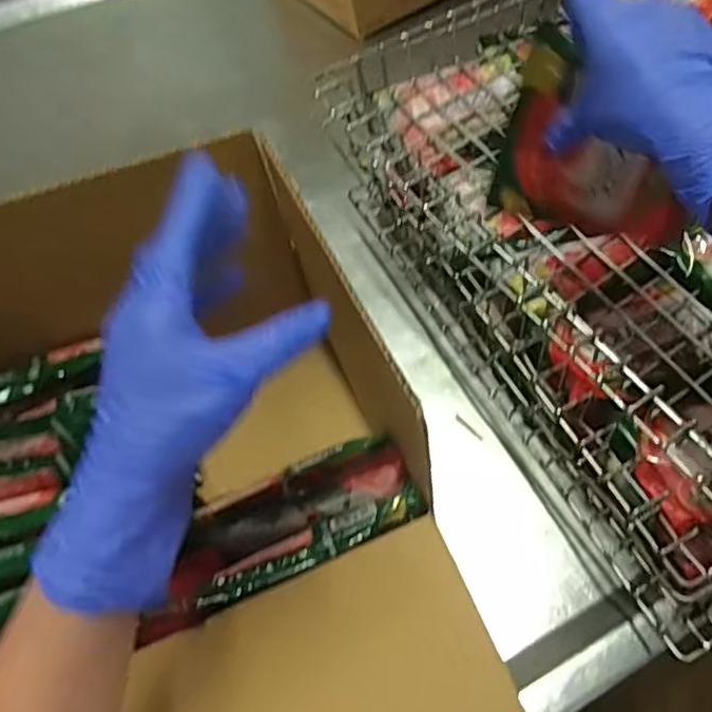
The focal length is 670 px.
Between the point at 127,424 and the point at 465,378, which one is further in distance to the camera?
the point at 465,378

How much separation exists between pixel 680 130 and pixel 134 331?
0.258 metres

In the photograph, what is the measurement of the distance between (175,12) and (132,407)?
0.858 metres

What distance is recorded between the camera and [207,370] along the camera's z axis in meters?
0.296

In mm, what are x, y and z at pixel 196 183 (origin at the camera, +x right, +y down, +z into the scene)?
(-69, -78, 309)

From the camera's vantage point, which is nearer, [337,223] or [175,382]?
[175,382]

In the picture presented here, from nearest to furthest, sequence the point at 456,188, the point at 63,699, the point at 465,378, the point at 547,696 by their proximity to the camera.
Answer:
1. the point at 63,699
2. the point at 547,696
3. the point at 456,188
4. the point at 465,378

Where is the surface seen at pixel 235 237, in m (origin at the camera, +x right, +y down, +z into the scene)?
(-0.059, -0.061, 0.349)

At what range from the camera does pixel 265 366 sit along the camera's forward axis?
0.986 ft

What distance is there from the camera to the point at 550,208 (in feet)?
1.431

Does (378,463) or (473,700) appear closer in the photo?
(473,700)

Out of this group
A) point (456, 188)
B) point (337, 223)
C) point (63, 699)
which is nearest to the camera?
point (63, 699)

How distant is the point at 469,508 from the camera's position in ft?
2.562

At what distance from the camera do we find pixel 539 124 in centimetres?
38.5

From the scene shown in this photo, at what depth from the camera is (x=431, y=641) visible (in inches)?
15.08

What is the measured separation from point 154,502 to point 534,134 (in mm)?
292

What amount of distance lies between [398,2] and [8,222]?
0.604 m

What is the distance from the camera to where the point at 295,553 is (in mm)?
434

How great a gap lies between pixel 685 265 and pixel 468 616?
289 millimetres

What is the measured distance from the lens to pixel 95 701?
0.306 metres

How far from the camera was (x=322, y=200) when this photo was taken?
749 millimetres

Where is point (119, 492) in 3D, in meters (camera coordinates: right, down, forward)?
(-0.094, 0.055, 0.292)

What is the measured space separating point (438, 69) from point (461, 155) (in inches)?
3.68
